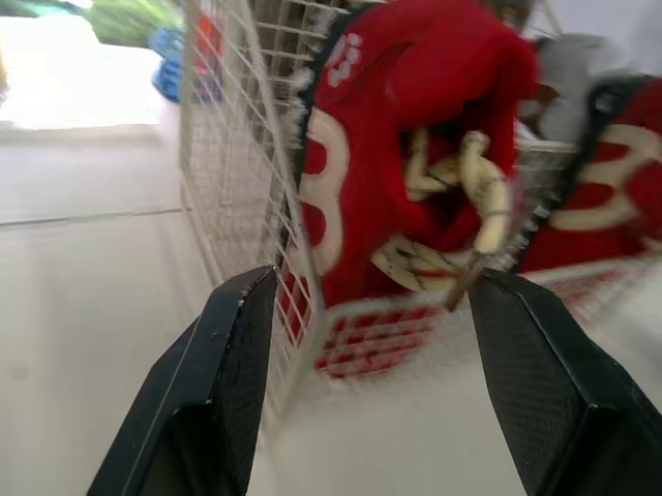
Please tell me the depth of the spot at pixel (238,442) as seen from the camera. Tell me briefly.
The camera is 6.9 cm from the spot at pixel (238,442).
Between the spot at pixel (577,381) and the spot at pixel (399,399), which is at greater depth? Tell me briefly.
The spot at pixel (399,399).
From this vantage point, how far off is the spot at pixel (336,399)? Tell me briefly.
21.2 cm or so.
